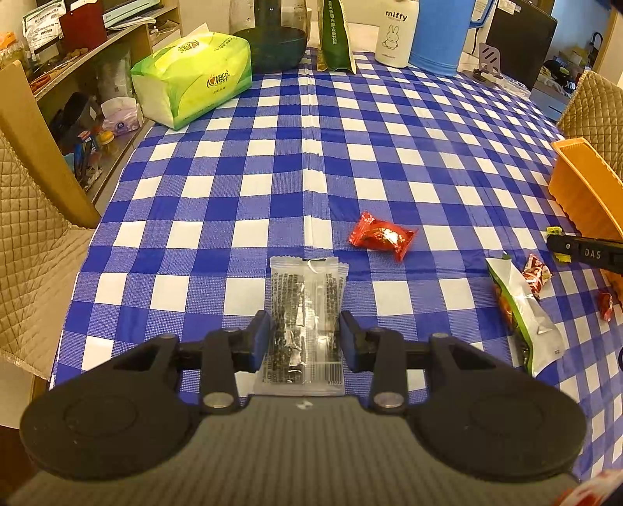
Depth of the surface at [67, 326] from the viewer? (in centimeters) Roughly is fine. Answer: The surface at [67, 326] sits about 17 centimeters away.
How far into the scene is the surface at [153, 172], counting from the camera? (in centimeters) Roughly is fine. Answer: Roughly 27 centimeters from the viewpoint.
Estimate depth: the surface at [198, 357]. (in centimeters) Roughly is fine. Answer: The surface at [198, 357] sits about 9 centimeters away.
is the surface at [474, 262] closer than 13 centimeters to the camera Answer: no
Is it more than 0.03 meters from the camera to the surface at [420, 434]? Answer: yes
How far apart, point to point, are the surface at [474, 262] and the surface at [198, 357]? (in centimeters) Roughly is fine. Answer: Just about 23 centimeters.
